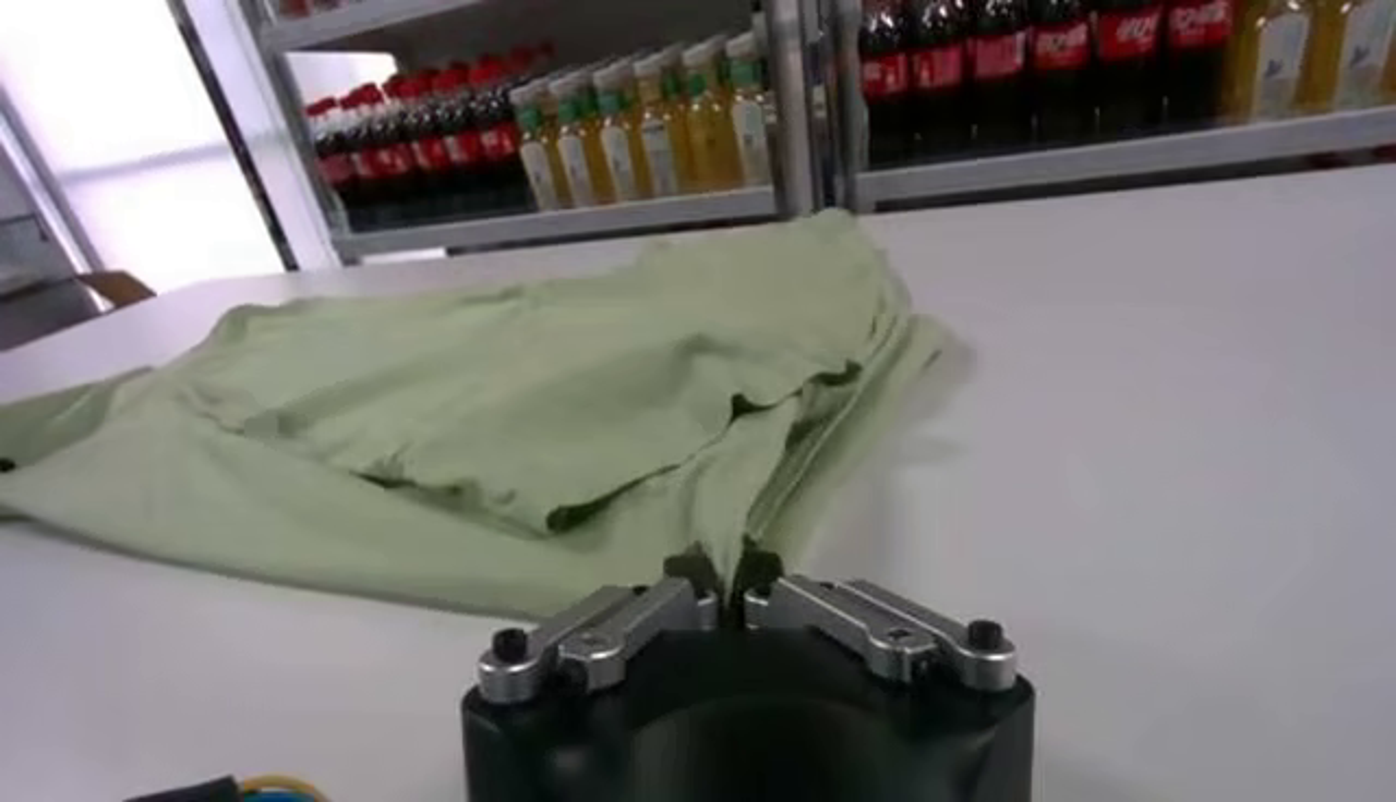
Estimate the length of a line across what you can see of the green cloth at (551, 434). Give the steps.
Physical span ~ 45.9 cm
Edges: (29, 518), (915, 377)
Span in the image = sqrt((915 - 29)**2 + (518 - 377)**2) = 897 px
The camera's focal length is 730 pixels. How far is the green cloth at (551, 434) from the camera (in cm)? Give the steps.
Depth = focal length * physical span / span in the image = 730 * 45.9 / 897 = 37.4 cm
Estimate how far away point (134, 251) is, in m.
2.573
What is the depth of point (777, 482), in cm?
27.9
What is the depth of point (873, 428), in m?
0.309
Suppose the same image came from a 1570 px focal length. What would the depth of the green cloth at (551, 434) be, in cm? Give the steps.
Depth = focal length * physical span / span in the image = 1570 * 45.9 / 897 = 80.3 cm
